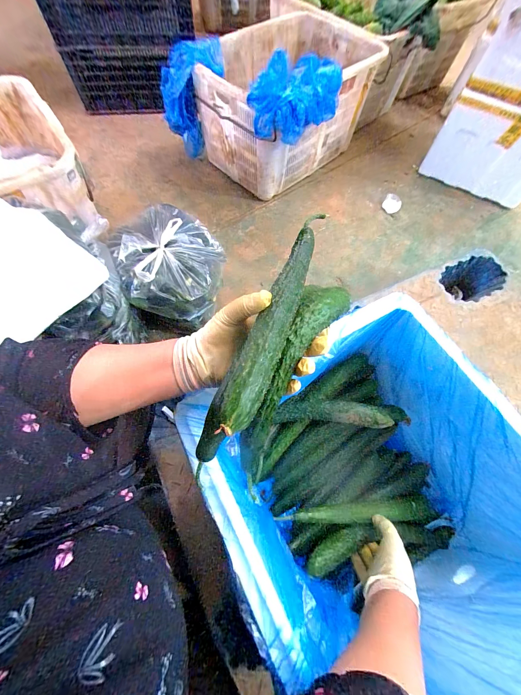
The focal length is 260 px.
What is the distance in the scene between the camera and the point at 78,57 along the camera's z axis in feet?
3.444

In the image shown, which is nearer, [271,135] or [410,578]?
[410,578]

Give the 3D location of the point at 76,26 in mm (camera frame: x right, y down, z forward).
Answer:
(-674, -1174, 966)

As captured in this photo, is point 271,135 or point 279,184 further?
point 279,184

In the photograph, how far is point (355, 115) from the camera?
1.148 m

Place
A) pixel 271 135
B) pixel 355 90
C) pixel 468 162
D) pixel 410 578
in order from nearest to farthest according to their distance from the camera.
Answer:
pixel 410 578 < pixel 271 135 < pixel 355 90 < pixel 468 162

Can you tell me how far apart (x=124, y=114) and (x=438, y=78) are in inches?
71.71

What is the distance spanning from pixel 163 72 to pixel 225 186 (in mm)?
382

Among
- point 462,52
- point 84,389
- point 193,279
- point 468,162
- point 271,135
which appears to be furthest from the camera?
point 462,52

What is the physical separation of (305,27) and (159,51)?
58.8 cm

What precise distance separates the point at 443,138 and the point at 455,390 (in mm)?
1270

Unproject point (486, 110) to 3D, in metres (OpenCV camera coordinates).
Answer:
(0.858, -0.897, 1.001)

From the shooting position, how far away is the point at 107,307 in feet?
1.925

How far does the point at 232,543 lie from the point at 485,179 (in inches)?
64.77

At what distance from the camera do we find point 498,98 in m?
0.969

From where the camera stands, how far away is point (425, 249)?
107.5 centimetres

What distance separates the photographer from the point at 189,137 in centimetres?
106.7

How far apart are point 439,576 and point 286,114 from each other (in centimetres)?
118.3

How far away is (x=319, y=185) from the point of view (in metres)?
1.193

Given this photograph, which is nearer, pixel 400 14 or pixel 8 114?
pixel 8 114

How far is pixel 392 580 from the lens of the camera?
0.346 m

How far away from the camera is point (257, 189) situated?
42.93 inches

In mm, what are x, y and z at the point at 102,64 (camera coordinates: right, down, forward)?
(-643, -1155, 1078)
